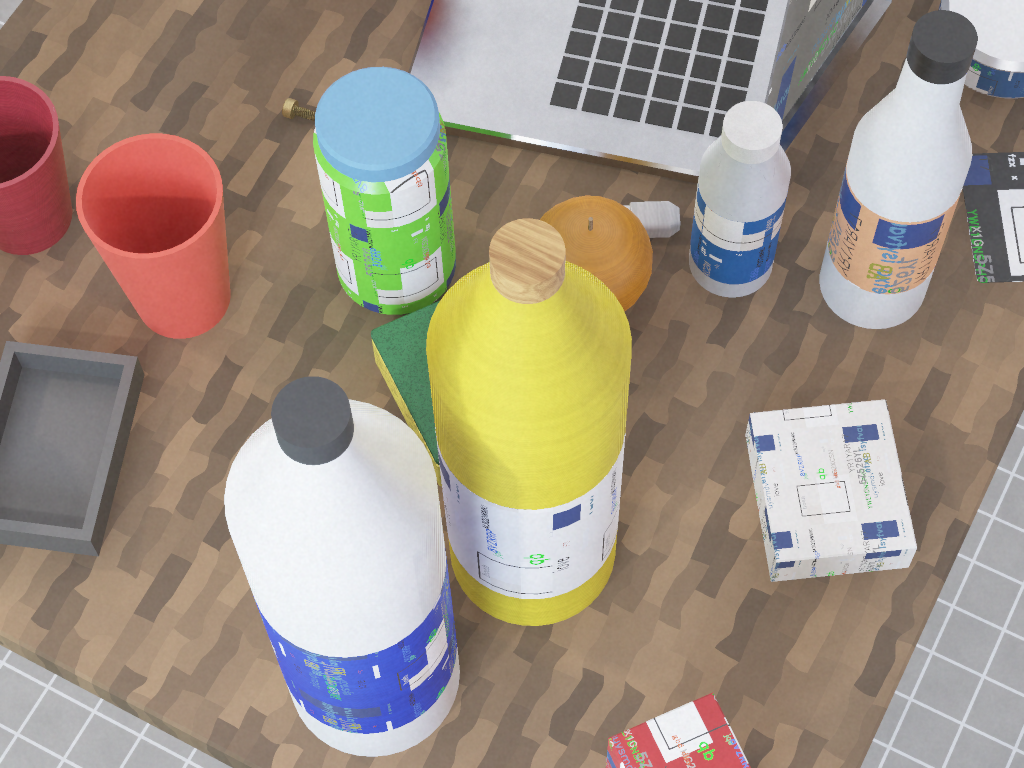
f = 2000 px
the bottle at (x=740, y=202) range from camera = 1041 mm
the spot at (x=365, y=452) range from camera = 780 mm
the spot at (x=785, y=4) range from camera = 1204 mm
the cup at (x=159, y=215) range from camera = 1106 mm
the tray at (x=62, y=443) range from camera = 1091 mm
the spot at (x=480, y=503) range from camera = 914 mm
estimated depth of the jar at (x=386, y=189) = 1006 mm
